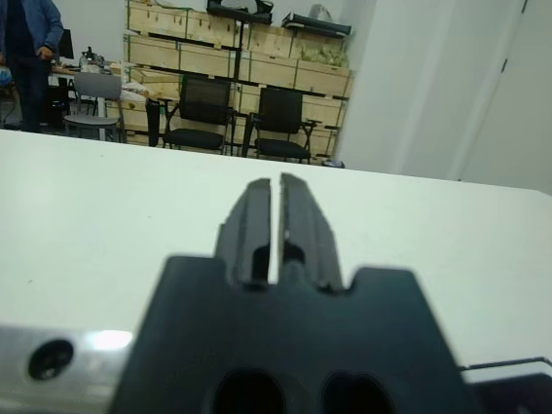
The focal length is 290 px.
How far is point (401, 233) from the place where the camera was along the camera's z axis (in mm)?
398

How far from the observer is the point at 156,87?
96.40 inches

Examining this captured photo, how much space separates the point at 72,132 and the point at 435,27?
9.757 feet

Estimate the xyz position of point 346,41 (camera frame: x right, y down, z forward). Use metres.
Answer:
(0.622, -1.472, 2.571)

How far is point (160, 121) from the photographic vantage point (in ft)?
7.292

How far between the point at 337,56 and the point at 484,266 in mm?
2665

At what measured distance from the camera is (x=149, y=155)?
575 mm

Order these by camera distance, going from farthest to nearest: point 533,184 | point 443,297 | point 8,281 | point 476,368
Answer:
point 533,184 → point 443,297 → point 8,281 → point 476,368

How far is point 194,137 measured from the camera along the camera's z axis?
216.8cm

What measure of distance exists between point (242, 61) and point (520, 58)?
212.7 centimetres

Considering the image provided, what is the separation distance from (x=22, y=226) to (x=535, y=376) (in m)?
0.435

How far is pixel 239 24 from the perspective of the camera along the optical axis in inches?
96.26

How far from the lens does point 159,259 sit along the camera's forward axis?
26.3 centimetres

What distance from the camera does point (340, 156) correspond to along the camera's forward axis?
8.591 feet

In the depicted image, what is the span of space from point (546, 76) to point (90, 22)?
386.8 centimetres

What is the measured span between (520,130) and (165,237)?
266.7 cm

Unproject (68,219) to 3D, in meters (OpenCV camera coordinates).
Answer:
(-0.224, 0.014, 0.306)

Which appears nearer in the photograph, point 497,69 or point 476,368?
point 476,368

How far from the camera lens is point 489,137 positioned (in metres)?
2.338

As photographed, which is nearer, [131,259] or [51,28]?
[131,259]

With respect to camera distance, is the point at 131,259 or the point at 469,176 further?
the point at 469,176

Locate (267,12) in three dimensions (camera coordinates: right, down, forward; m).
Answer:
(-0.075, -1.652, 2.440)

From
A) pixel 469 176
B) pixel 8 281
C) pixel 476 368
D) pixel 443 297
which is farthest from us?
pixel 469 176
